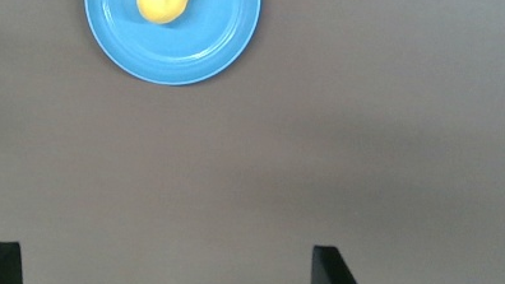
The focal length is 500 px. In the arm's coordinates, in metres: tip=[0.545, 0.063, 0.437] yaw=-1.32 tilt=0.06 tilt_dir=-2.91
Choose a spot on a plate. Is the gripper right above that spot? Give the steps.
Plate: pixel (188, 50)
Going straight down, the gripper lands at: (191, 64)
Error right in the picture ≈ -0.004 m
Error up in the picture ≈ 0.017 m
Picture right, in the arm's axes = (cos(yaw), sin(yaw)) = (cos(-1.32), sin(-1.32)) = (0.248, -0.969)
Picture up, in the arm's axes = (-sin(yaw), cos(yaw)) = (0.969, 0.248)
Move = error right × picture right + error up × picture up = -0.004 × (0.248, -0.969) + 0.017 × (0.969, 0.248) = (0.015, 0.008) m
Target = tip + move = (0.545, 0.063) + (0.015, 0.008) = (0.560, 0.071) m
Length of the move = √(0.015² + 0.008²) = 0.017 m
Lined up (within 0.02 m)? 0.017 < 0.02, so yes
